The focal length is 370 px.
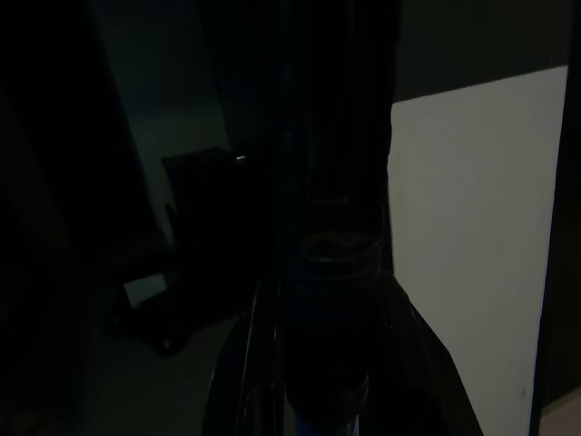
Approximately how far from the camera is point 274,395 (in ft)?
0.221

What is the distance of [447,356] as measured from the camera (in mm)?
72

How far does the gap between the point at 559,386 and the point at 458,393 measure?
93.5cm

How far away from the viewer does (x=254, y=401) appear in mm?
65

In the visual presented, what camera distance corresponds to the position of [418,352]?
72 millimetres

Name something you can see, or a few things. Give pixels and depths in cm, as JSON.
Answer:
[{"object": "handle", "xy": [327, 273], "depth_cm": 7.2}]

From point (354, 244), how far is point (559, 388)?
958mm

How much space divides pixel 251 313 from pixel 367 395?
0.034 m

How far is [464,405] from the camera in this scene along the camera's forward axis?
0.214ft

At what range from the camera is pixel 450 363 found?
7.1 centimetres

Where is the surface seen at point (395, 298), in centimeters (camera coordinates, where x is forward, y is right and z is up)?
(8.1, 2.4, -1.9)

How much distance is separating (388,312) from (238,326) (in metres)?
0.033

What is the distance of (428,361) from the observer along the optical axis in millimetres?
71

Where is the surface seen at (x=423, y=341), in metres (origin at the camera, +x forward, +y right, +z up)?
(0.074, 0.027, -0.026)

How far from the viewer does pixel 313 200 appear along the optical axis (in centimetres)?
6.9
